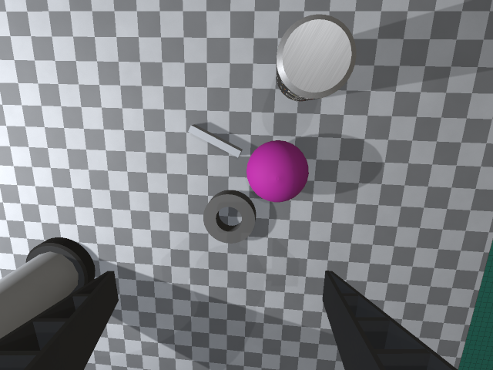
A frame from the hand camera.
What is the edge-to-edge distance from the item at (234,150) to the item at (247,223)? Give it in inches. 1.7 inches
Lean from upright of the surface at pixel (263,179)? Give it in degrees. 65°
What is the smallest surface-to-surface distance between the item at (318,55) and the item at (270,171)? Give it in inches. 1.7 inches
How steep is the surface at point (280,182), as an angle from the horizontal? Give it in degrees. 9°
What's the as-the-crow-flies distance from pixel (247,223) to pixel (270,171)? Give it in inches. 3.6 inches
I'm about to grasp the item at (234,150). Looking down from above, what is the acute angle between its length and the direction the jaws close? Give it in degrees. 27°
